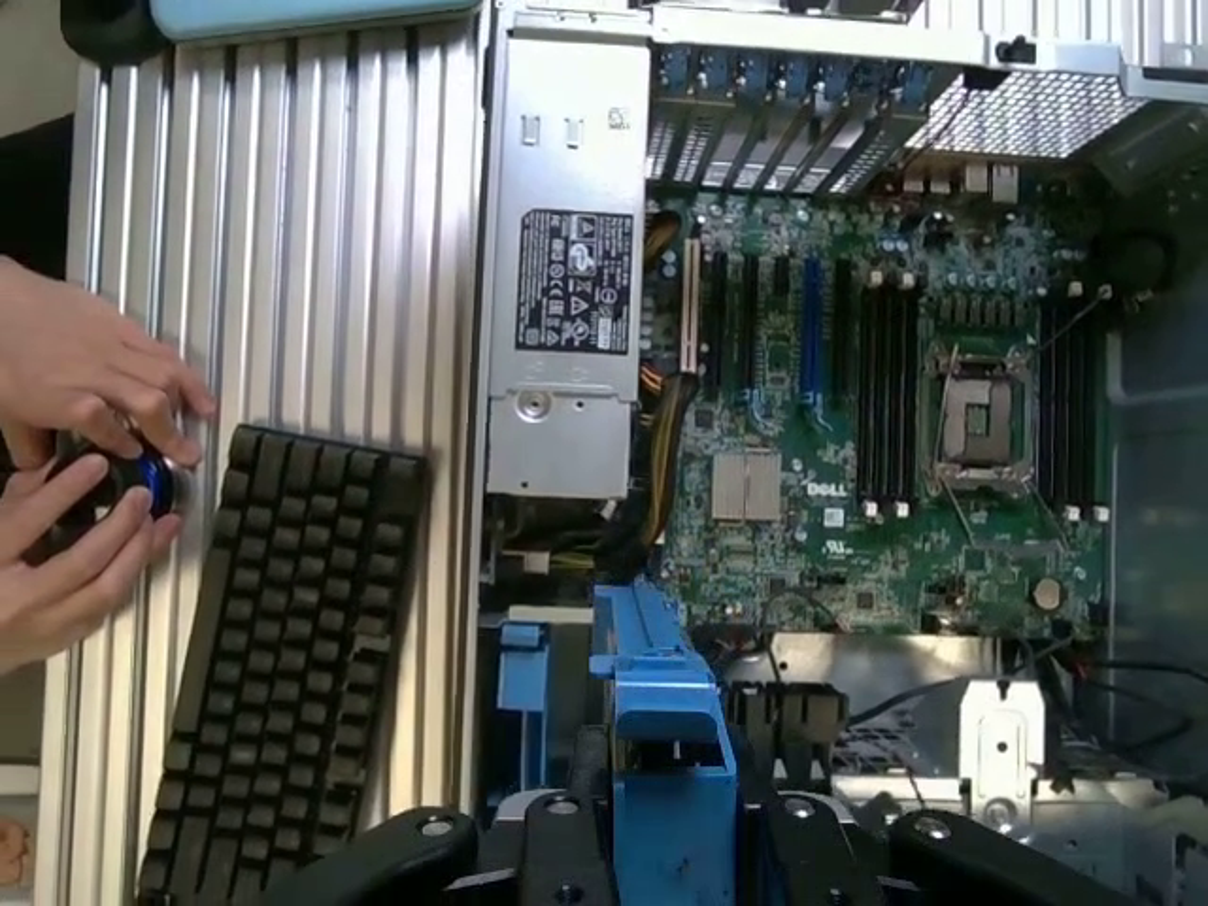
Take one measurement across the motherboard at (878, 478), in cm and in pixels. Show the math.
Actual size ≈ 28.4 cm
Edges: (869, 201), (883, 631)
Size in the image = √((883 − 869)² + (631 − 201)²) = 430 px
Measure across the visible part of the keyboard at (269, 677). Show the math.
Actual size ≈ 12.1 cm
Edges: (186, 660), (383, 702)
Size in the image = √((383 − 186)² + (702 − 660)²) = 201 px
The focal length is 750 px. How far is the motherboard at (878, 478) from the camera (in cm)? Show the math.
Depth = focal length × actual size ÷ size in the image = 750 × 28.4 ÷ 430 = 49.5 cm
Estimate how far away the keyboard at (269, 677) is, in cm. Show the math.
Depth = focal length × actual size ÷ size in the image = 750 × 12.1 ÷ 201 = 45.1 cm
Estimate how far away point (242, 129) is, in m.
0.490
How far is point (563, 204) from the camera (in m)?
0.333
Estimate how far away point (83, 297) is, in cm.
45.6
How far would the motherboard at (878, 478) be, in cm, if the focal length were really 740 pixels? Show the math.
Depth = focal length × actual size ÷ size in the image = 740 × 28.4 ÷ 430 = 48.9 cm
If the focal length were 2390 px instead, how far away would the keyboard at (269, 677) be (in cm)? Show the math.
Depth = focal length × actual size ÷ size in the image = 2390 × 12.1 ÷ 201 = 143.9 cm
